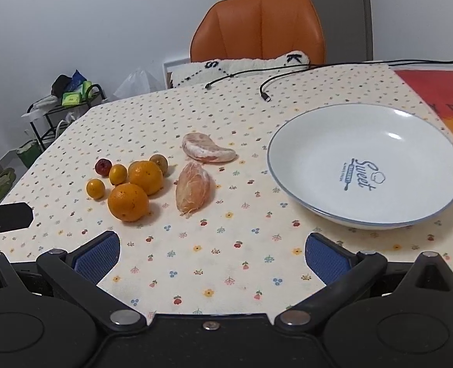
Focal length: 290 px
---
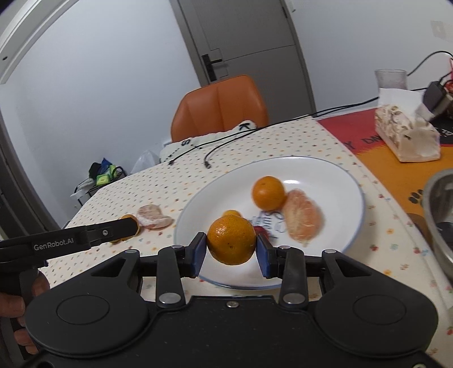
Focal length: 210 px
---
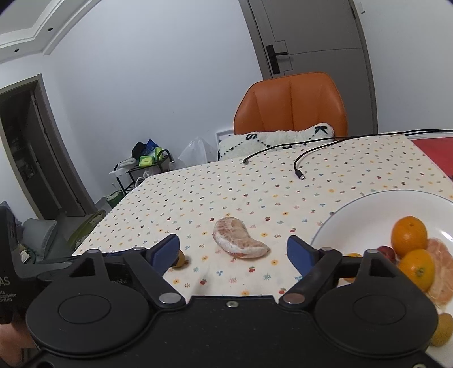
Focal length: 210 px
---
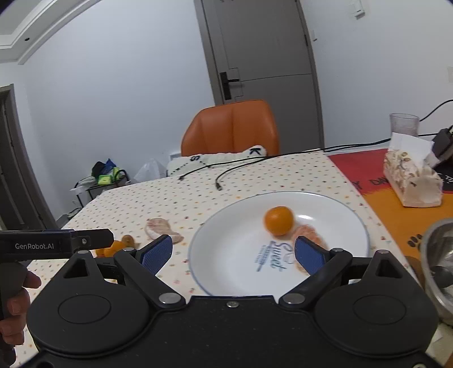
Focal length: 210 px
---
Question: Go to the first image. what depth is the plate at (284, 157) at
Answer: The plate at (284, 157) sits 300 mm from the camera.

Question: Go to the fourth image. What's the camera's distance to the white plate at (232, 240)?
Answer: Looking through the camera, the white plate at (232, 240) is about 281 mm away.

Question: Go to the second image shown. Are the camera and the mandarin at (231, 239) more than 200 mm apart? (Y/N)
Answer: N

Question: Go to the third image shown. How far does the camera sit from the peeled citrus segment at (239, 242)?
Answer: The peeled citrus segment at (239, 242) appears at a camera distance of 238 mm.

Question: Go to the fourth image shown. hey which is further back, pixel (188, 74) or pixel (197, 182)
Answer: Comparing pixel (188, 74) with pixel (197, 182), the object at greater depth is pixel (188, 74).

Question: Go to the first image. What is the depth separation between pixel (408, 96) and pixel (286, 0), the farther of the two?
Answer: The difference in camera distance, pixel (286, 0) minus pixel (408, 96), is 393 mm.

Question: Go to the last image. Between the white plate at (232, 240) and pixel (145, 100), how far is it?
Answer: As the crow flies, pixel (145, 100) to the white plate at (232, 240) is 1761 mm.

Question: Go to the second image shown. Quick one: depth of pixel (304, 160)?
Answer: Pixel (304, 160) sits 270 mm from the camera.

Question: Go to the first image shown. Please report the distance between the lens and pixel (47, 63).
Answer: As far as I can tell, pixel (47, 63) is 1742 mm from the camera.

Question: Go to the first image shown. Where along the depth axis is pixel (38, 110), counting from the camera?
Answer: Pixel (38, 110) has a depth from the camera of 1751 mm.

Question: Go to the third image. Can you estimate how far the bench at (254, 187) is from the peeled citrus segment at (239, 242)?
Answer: The actual distance between the peeled citrus segment at (239, 242) and the bench at (254, 187) is close to 152 mm.

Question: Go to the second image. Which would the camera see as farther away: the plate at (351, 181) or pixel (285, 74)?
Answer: Measured from the camera, the farther of the plate at (351, 181) and pixel (285, 74) is pixel (285, 74).

